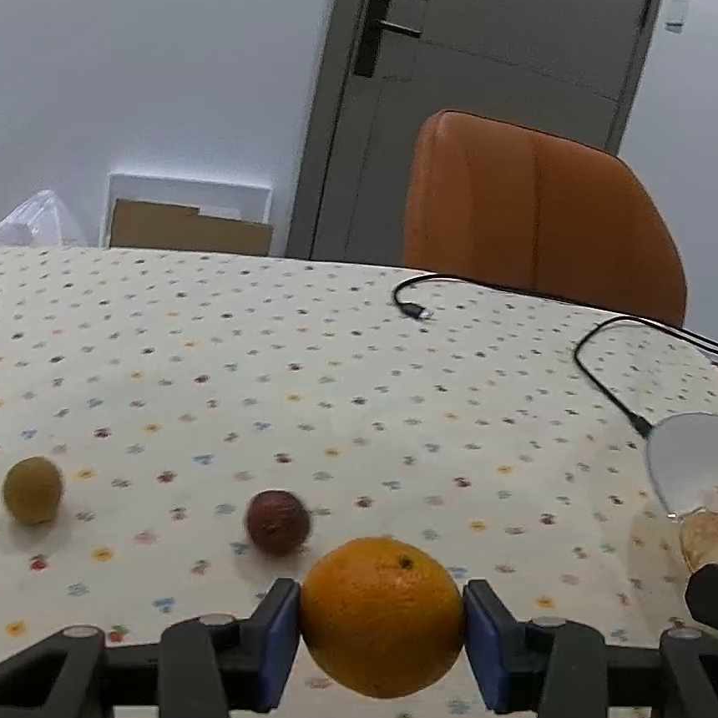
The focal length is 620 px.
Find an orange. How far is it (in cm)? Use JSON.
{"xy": [380, 606], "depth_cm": 13.3}
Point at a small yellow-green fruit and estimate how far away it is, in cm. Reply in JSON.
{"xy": [32, 489], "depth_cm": 21.4}
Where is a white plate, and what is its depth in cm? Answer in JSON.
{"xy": [695, 452], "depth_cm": 33.5}
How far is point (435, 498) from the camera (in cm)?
29.4
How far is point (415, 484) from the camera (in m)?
0.30
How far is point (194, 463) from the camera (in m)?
0.28
